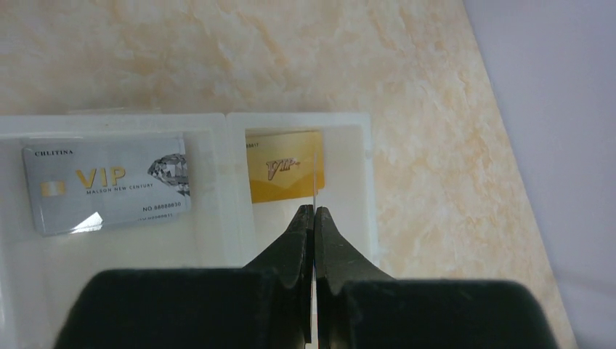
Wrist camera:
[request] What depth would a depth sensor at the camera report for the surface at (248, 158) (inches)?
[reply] 10.1 inches.
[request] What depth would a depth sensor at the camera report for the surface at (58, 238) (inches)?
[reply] 8.1 inches.
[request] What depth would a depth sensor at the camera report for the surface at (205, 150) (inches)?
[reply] 7.6 inches.
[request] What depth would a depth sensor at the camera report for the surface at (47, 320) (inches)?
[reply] 8.2 inches.
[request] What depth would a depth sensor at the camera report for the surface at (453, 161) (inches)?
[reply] 18.0 inches.
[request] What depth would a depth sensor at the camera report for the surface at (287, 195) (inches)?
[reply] 10.9 inches.
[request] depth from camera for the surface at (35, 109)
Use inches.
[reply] 8.0 inches.
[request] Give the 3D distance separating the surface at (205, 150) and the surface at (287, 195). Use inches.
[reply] 3.9 inches.
